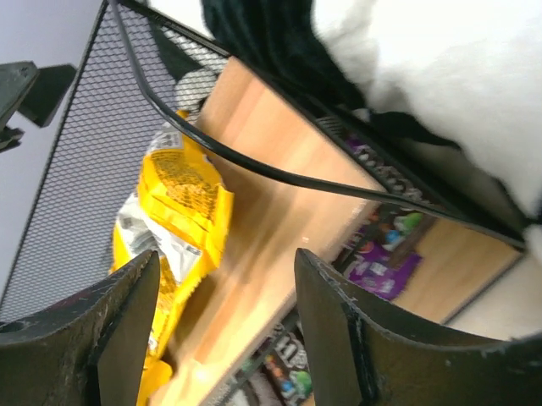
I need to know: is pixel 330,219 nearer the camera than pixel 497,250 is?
Yes
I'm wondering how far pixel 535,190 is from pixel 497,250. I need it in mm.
95 millimetres
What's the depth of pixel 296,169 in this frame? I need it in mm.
171 millimetres
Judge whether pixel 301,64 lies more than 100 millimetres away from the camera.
Yes
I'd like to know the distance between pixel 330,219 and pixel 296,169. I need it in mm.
32 millimetres
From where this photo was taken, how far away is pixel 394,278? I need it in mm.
278 millimetres
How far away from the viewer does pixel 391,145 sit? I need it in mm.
300 millimetres
